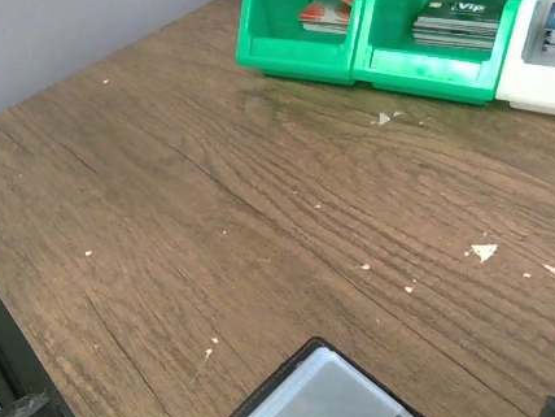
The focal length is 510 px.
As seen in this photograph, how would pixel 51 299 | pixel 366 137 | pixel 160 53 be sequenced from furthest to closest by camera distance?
pixel 160 53
pixel 366 137
pixel 51 299

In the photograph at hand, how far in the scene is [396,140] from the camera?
16.65 inches

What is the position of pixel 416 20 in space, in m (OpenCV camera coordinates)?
(0.145, -0.195, 0.536)

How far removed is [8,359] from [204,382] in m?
0.143

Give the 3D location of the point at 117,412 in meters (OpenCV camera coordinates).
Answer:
(-0.095, 0.121, 0.293)

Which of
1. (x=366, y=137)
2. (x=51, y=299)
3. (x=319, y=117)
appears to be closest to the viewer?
(x=51, y=299)

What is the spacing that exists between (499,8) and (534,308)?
325 mm

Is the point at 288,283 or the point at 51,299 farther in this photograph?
the point at 51,299

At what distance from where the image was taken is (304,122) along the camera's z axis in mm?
462

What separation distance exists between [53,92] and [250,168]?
0.291m

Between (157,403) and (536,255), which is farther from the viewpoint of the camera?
(536,255)

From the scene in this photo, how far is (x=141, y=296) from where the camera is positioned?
352mm

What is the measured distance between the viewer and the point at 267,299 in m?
0.332

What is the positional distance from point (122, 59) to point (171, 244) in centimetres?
32.3

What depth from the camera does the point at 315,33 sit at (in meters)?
0.568

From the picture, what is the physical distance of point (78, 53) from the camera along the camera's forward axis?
0.668 meters

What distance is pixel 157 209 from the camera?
16.26 inches

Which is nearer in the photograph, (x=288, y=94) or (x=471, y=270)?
(x=471, y=270)

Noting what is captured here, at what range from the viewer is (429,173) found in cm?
38.9

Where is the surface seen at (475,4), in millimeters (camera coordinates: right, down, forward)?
(194, -199, 504)

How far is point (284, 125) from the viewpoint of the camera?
464 mm

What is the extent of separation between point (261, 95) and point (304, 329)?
270mm

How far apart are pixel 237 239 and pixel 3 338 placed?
17.7 centimetres
